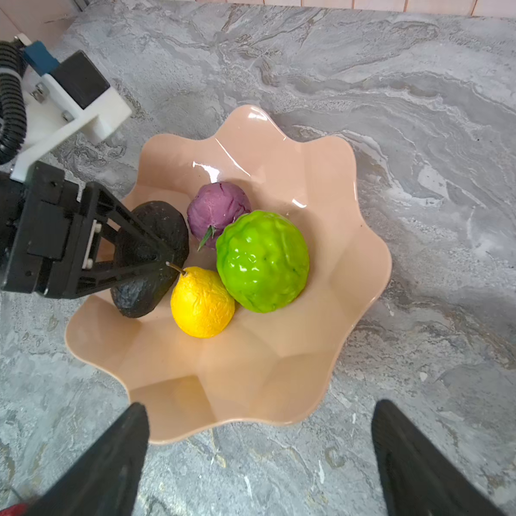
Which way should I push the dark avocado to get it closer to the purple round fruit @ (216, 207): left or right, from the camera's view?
right

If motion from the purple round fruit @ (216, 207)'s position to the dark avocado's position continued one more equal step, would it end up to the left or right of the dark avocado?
left

